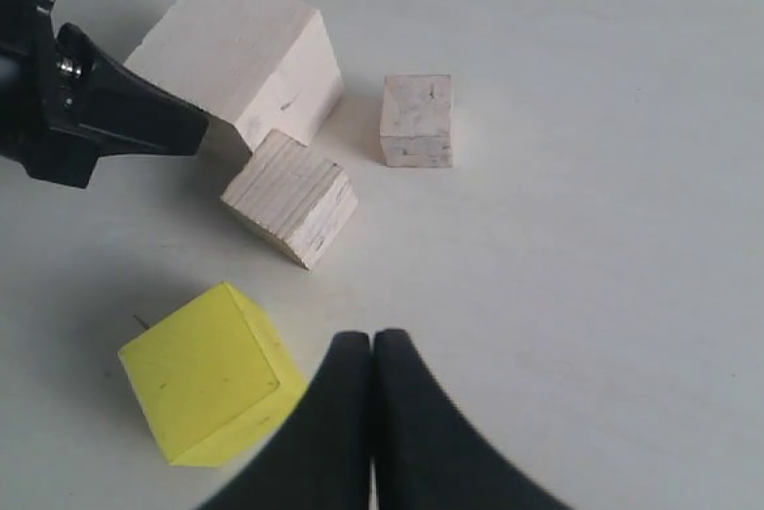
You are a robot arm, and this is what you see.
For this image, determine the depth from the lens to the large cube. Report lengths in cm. 33.8
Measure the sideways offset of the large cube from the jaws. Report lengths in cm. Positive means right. -6.2
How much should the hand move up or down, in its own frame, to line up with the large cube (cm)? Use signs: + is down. -2.3
